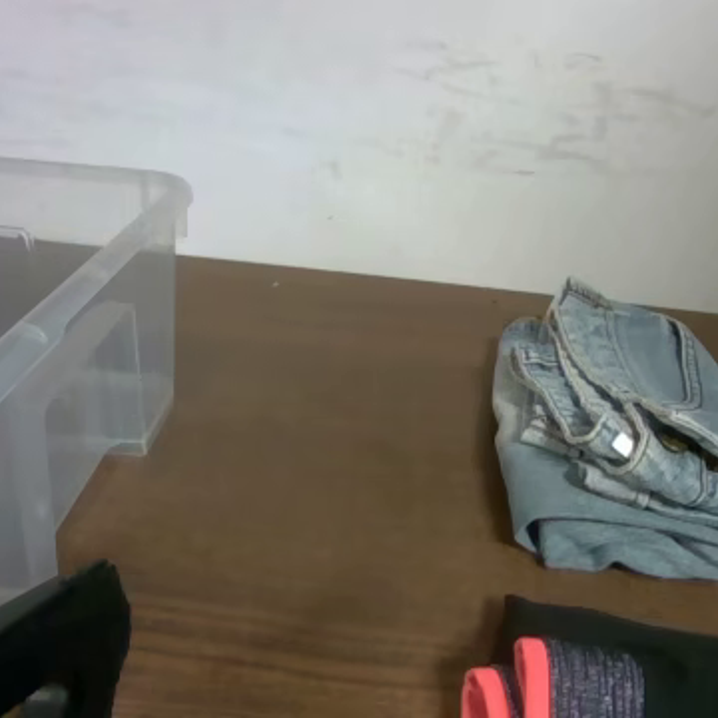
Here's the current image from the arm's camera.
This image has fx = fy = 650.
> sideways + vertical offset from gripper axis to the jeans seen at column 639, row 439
right by 11.2 cm / down by 11.9 cm
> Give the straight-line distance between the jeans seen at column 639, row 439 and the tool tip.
28.6 cm
